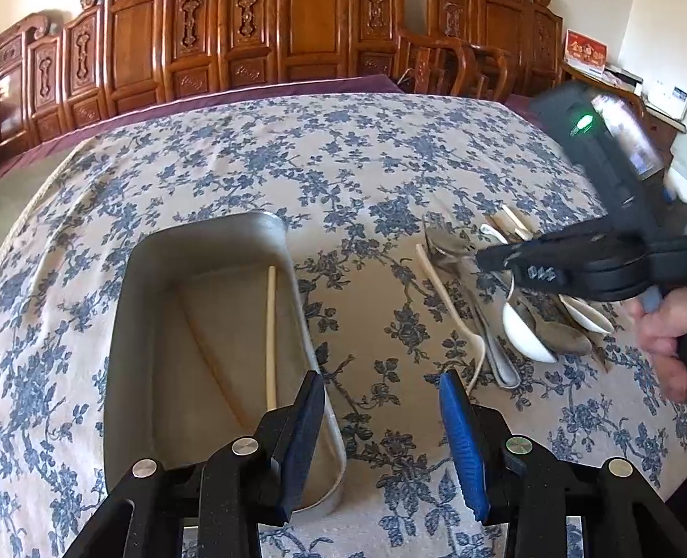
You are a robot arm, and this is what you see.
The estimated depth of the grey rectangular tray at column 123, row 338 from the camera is 19 centimeters.
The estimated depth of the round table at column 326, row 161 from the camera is 43 centimeters.
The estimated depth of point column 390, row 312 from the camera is 26 centimeters.
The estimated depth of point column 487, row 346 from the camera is 24 centimeters.
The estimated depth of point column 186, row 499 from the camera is 6 centimeters.
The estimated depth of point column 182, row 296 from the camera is 27 centimeters.
